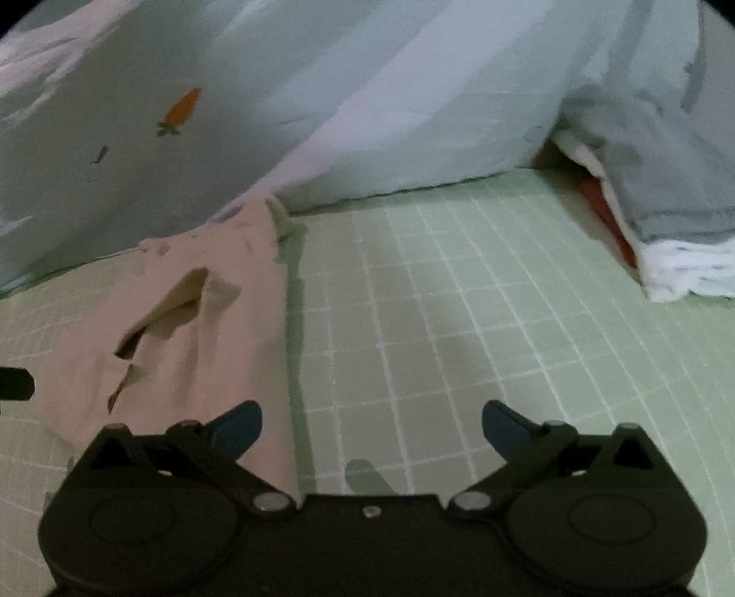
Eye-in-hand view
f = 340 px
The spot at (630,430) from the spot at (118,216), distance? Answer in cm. 49.6 centimetres
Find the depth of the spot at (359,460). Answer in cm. 18.8 centimetres
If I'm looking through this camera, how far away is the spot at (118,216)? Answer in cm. 33.0 centimetres
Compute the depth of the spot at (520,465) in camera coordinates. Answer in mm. 67 millimetres
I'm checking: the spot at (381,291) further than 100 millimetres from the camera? Yes
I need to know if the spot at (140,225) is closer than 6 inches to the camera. No
